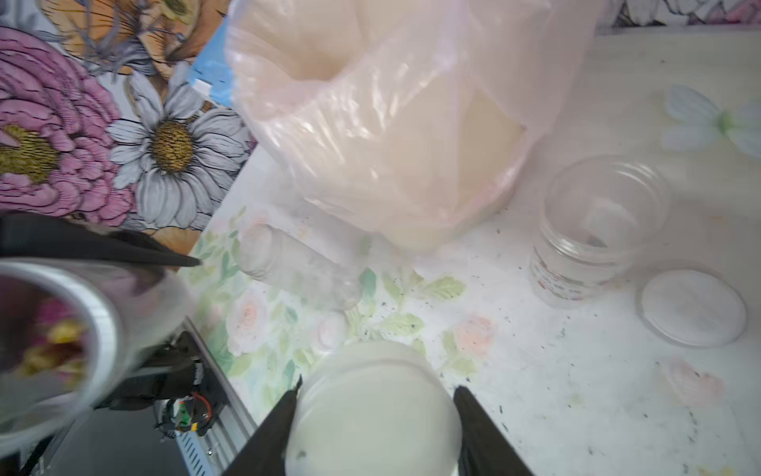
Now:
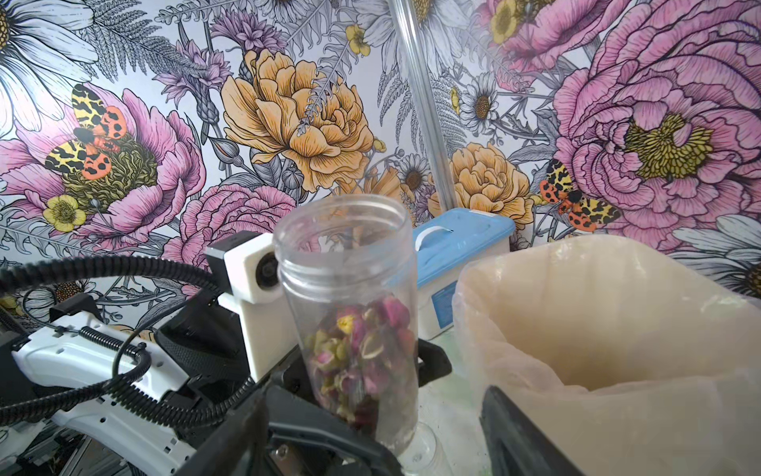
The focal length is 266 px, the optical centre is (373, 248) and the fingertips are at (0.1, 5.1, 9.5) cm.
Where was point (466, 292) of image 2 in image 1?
[240, 39]
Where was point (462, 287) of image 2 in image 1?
[235, 34]
